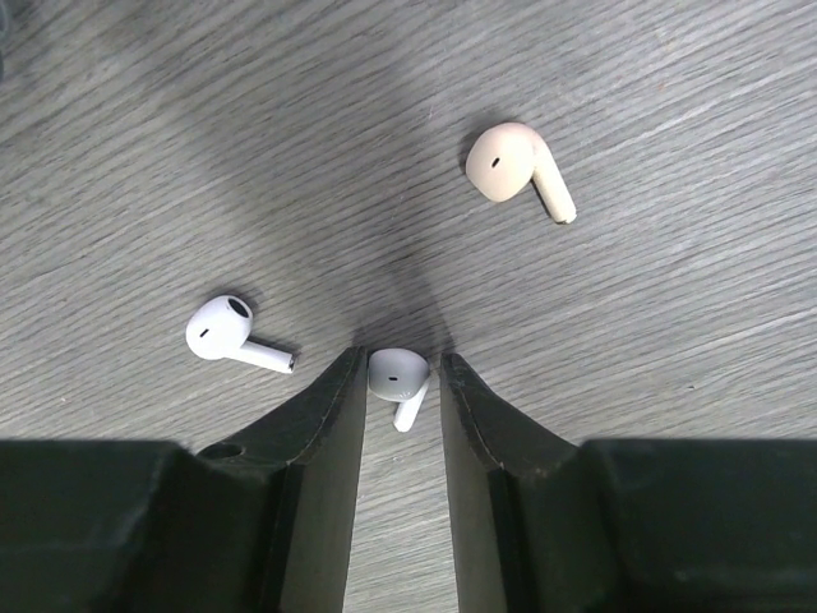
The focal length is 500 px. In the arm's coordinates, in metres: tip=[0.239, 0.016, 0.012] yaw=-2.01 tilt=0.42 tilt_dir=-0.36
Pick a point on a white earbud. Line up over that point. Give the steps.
White earbud: pixel (508, 156)
Spot straight below the gripper: (401, 366)
Offset right in the picture ≈ 0.024 m
Offset up in the picture ≈ 0.064 m
Picture right, in the arm's axes = (cos(yaw), sin(yaw)) = (cos(-2.01), sin(-2.01)) = (-0.425, -0.905)
Picture up, in the arm's axes = (-sin(yaw), cos(yaw)) = (0.905, -0.425)
Move = offset right * picture right + offset up * picture up = 0.024 * (-0.425, -0.905) + 0.064 * (0.905, -0.425) = (0.048, -0.049) m
New position = tip + move = (0.239, 0.016) + (0.048, -0.049) = (0.287, -0.033) m
Length of the move = sqrt(0.048^2 + (-0.049)^2) = 0.069 m
Already lined up (within 0.02 m)? 0.069 >= 0.02, so no
